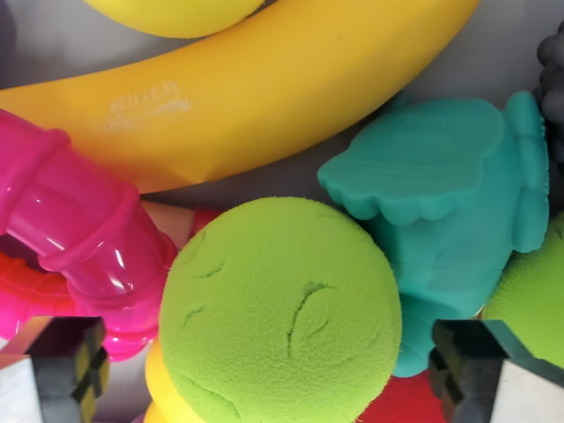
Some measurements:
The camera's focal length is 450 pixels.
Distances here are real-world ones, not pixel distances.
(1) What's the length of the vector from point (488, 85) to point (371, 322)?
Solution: Looks like 9.6 cm.
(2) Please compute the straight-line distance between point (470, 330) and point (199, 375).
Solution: Best guess: 6.2 cm.
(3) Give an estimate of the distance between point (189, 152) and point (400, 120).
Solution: 5.8 cm
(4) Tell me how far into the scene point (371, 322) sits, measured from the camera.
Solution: Its depth is about 9.5 cm.
